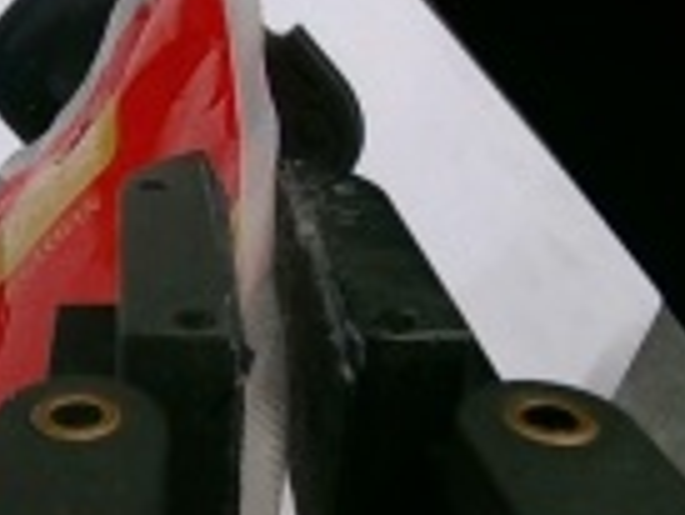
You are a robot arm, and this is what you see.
Which lies at the greater depth: the spot at 212,327 or the spot at 472,242? Return JSON. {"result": "spot at 472,242"}
Tell me the distance from the viewpoint to the spot at 372,122. Report lengths in centimetres. Return JSON. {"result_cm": 46.6}
Find the depth of the spot at 252,112. Report lengths in centimetres. Return JSON. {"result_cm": 12.7}
